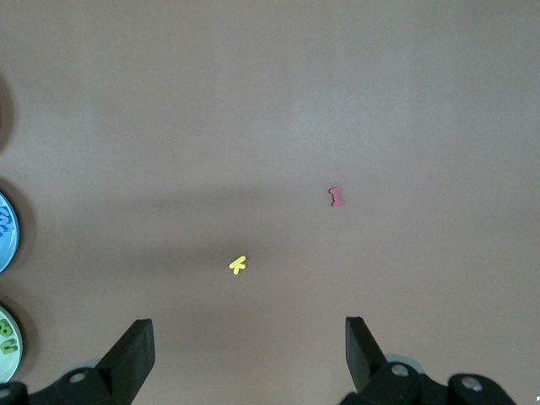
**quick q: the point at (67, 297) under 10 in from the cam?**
No.

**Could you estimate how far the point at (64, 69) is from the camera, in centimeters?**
54.3 cm.

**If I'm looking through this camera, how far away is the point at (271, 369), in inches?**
24.1 in.

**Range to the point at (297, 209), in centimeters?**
56.7 cm.

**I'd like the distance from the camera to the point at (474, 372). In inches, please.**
23.6 in.

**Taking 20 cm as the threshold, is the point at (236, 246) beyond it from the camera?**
Yes.

